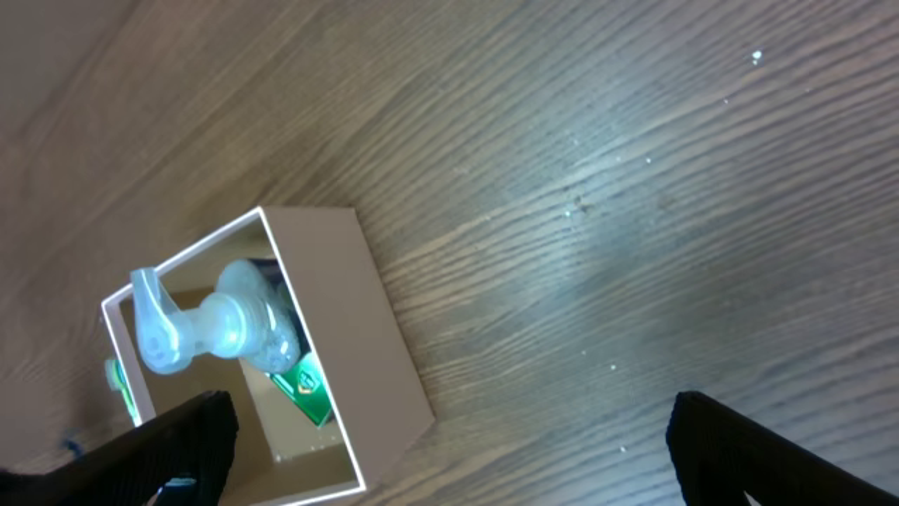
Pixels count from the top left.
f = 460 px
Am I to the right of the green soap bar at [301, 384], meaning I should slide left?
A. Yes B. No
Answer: A. Yes
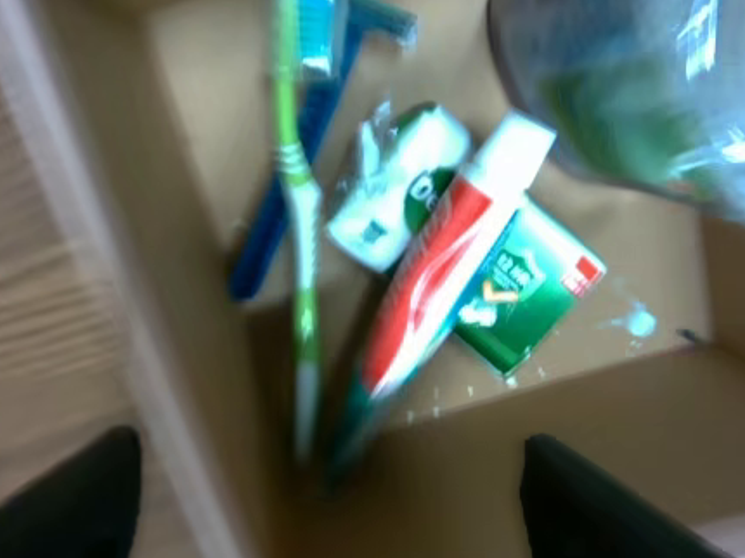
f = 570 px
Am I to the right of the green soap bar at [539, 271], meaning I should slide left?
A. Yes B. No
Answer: B. No
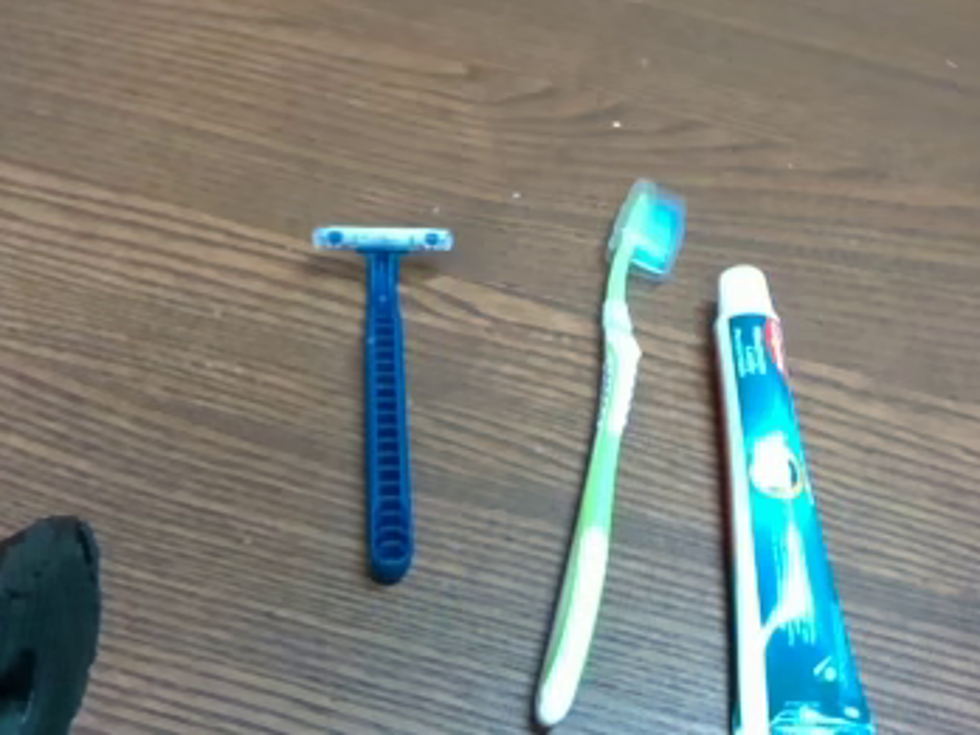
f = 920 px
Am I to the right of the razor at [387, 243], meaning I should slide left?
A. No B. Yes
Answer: B. Yes
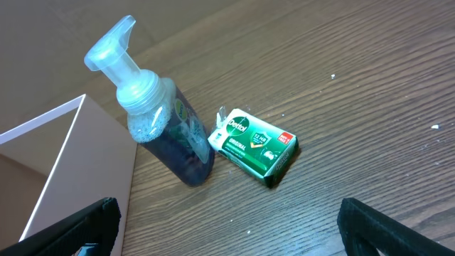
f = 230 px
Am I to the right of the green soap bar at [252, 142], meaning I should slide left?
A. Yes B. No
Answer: B. No
